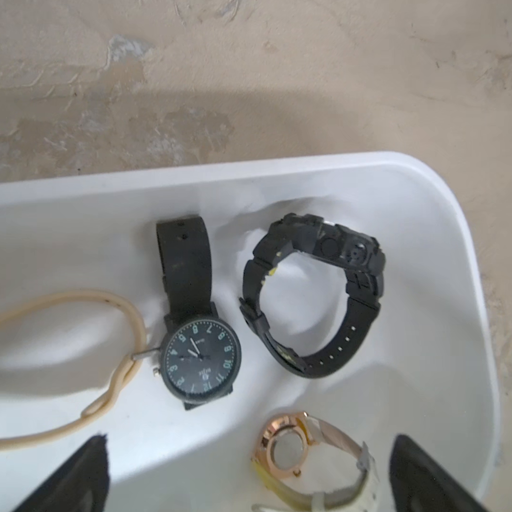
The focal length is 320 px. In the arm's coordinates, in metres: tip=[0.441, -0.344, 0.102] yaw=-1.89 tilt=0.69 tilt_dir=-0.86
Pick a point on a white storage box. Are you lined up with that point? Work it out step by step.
White storage box: pixel (473, 286)
Going straight down, the gripper lands at: (196, 392)
Offset right in the picture ≈ 0.126 m
Offset up in the picture ≈ 0.048 m
Picture right, in the arm's axes = (cos(yaw), sin(yaw)) = (cos(-1.89), sin(-1.89)) = (-0.314, -0.949)
Picture up, in the arm's axes = (-sin(yaw), cos(yaw)) = (0.949, -0.314)
Move = offset right · picture right + offset up · picture up = 0.126 · (-0.314, -0.949) + 0.048 · (0.949, -0.314) = (0.006, -0.135) m
Goal = tip + move = (0.441, -0.344) + (0.006, -0.135) = (0.447, -0.479) m
Length of the move = √(0.006² + (-0.135)²) = 0.135 m
Lined up (within 0.02 m)? 0.135 ≥ 0.02, so no
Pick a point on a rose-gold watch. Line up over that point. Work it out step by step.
Rose-gold watch: pixel (284, 448)
Going straight down, the gripper lands at: (196, 392)
Offset right in the picture ≈ 0.051 m
Offset up in the picture ≈ -0.035 m
Picture right, in the arm's axes = (cos(yaw), sin(yaw)) = (cos(-1.89), sin(-1.89)) = (-0.314, -0.949)
Picture up, in the arm's axes = (-sin(yaw), cos(yaw)) = (0.949, -0.314)
Move = offset right · picture right + offset up · picture up = 0.051 · (-0.314, -0.949) + (-0.035) · (0.949, -0.314) = (-0.049, -0.037) m
Goal = tip + move = (0.441, -0.344) + (-0.049, -0.037) = (0.392, -0.381) m
Length of the move = √((-0.049)² + (-0.037)²) = 0.061 m
Lined up to begin with (within 0.02 m)? 0.061 ≥ 0.02, so no
